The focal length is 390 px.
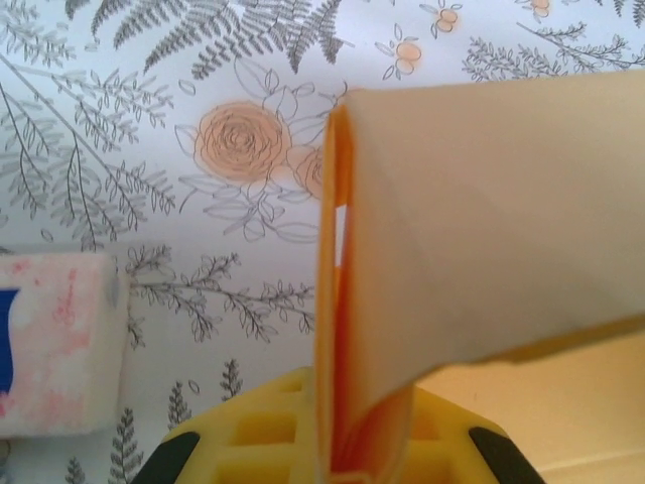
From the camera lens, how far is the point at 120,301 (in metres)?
0.134

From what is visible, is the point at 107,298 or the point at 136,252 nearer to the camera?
the point at 107,298

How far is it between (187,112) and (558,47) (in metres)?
0.202

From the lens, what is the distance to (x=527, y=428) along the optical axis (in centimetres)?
12.6

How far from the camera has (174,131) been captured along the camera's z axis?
168mm

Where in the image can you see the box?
(474,232)

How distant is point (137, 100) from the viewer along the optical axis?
17.0 centimetres

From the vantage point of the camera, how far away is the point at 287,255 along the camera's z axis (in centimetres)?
15.9

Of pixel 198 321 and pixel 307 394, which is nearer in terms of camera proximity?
pixel 307 394

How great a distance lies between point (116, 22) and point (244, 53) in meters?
0.060

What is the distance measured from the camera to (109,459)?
12.9cm

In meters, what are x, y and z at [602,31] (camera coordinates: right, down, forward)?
(0.160, -0.122, 0.225)

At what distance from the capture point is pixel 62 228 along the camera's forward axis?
0.489ft

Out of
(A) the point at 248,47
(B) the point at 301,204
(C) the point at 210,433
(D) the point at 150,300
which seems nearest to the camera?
(C) the point at 210,433

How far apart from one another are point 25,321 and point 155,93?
0.108 metres

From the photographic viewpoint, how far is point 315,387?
0.076 m

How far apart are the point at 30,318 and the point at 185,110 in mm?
102

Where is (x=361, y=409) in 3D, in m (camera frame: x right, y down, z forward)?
(0.006, 0.029, 0.067)
